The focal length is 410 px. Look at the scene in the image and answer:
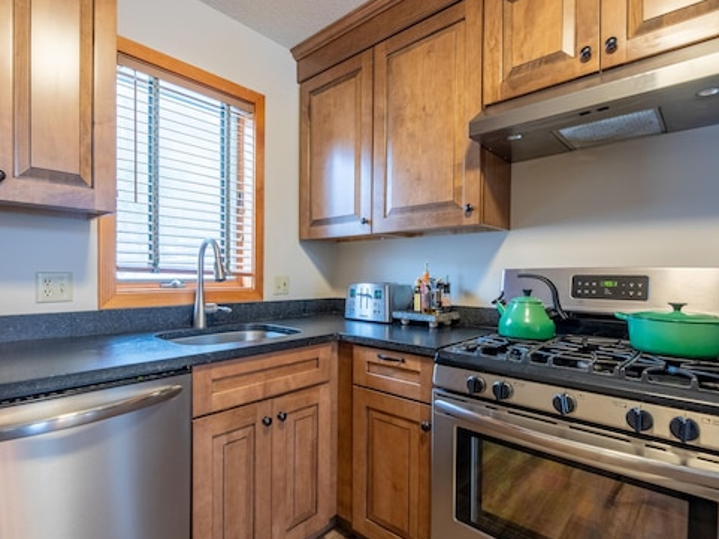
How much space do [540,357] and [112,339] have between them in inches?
57.6

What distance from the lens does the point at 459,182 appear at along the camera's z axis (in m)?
1.74

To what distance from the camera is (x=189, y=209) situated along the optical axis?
191cm

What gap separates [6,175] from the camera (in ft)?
3.60

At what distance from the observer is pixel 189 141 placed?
1.91 m

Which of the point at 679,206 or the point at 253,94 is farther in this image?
the point at 253,94

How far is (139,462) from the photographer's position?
109cm

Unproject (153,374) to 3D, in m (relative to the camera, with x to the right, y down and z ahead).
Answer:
(-0.60, 0.30, 1.13)

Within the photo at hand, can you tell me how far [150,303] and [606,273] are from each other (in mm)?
1844

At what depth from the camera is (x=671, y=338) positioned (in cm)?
129

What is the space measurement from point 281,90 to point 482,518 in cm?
220

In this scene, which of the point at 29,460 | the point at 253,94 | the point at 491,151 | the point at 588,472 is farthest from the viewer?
the point at 253,94

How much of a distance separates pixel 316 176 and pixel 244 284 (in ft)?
2.33

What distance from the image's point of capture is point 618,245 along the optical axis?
5.53 feet

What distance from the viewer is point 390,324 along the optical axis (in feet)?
6.66

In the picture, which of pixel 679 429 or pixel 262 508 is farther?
pixel 262 508

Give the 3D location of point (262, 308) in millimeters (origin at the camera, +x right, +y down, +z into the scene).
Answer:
(-519, 207, 2132)

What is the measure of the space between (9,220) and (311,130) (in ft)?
4.85

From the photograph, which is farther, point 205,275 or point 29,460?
point 205,275

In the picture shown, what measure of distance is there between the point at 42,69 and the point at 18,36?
93 mm

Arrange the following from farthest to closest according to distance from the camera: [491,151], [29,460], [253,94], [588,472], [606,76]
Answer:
1. [253,94]
2. [491,151]
3. [606,76]
4. [588,472]
5. [29,460]

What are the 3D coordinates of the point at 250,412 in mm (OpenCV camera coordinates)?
(-385, 503, 1398)

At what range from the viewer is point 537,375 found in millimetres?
1180
